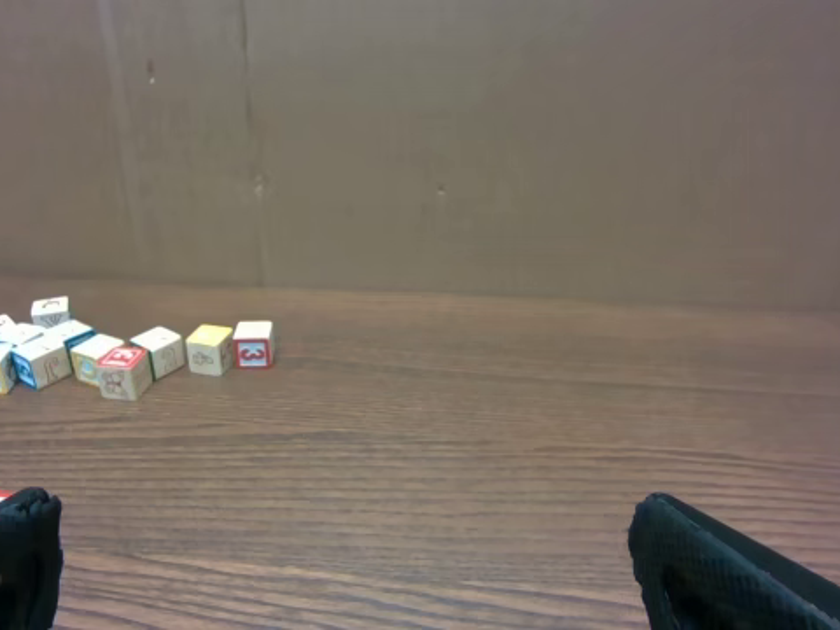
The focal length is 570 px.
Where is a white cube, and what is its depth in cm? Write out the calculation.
Location: (161, 340)
Edges: (151, 329), (172, 371)
Span in the image = √((172 - 151)² + (371 - 329)²) = 47 px
Real span ≈ 4.0 cm
Depth = focal length × real span / span in the image = 570 × 4.0 / 47 = 48.5 cm
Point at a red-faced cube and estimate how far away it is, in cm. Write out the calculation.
Location: (123, 366)
Edges: (124, 347), (124, 399)
Span in the image = 399 - 347 = 52 px
Real span ≈ 4.1 cm
Depth = focal length × real span / span in the image = 570 × 4.1 / 52 = 44.9 cm
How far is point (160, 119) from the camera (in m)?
0.580
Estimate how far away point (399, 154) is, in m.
0.566
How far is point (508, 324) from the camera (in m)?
0.561
